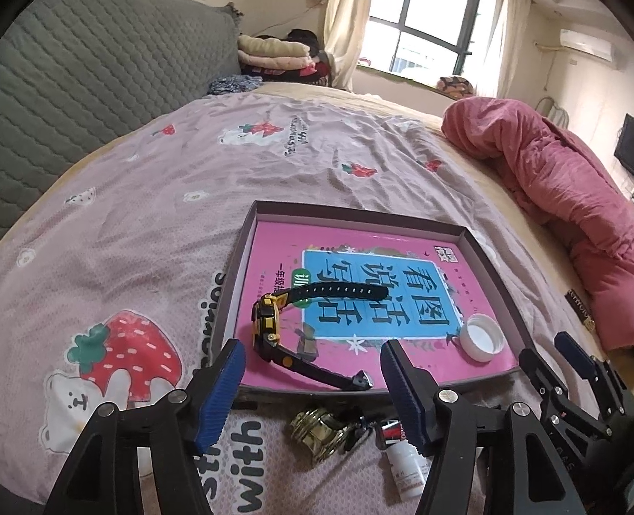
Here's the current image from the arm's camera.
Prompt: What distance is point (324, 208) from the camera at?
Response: Close to 32.3 cm.

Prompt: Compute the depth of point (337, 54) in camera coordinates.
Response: 190.6 cm or so.

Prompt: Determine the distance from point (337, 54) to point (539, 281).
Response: approx 249.2 cm

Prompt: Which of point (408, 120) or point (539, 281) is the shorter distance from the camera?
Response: The closer one is point (539, 281).

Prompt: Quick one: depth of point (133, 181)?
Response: Somewhere near 35.2 cm.

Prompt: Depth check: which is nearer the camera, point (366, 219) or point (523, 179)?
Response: Point (366, 219), by the look of it.

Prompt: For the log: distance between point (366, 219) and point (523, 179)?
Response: Estimated: 66.3 cm.

